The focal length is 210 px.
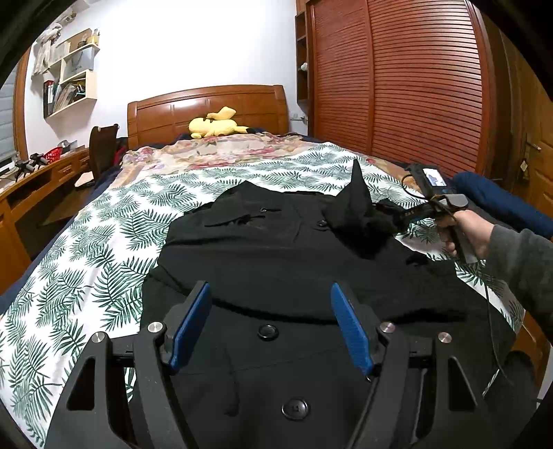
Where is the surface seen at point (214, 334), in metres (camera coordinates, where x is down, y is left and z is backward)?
(0.117, 0.066, -0.219)

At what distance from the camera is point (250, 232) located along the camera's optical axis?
1.321 feet

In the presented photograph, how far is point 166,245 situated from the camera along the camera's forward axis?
0.349m

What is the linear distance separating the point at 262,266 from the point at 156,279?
16.5 centimetres

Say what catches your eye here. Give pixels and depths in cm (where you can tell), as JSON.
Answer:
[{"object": "black buttoned coat", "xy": [276, 249], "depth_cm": 35.0}, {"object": "desk", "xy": [20, 200]}, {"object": "yellow plush toy", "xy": [214, 125], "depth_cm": 143.6}, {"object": "wooden headboard", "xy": [207, 107], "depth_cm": 151.3}, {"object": "leaf-print bed cover", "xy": [103, 241]}, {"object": "slatted wardrobe", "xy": [414, 86], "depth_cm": 64.5}]

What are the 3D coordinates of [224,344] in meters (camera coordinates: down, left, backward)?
(0.123, 0.052, -0.208)

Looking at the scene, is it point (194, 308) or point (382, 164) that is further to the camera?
point (382, 164)

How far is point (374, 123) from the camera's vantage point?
98.4cm

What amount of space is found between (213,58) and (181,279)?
6.506ft

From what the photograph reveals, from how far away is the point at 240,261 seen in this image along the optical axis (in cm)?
31.9

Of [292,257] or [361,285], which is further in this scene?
[292,257]

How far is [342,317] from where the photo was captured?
0.099 m

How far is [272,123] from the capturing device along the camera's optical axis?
1.765 metres

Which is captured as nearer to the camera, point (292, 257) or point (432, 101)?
point (292, 257)

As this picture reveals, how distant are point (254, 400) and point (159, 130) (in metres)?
1.860

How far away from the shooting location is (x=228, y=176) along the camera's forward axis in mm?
767

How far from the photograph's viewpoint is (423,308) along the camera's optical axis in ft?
0.631

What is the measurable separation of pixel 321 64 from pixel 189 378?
72.56 inches
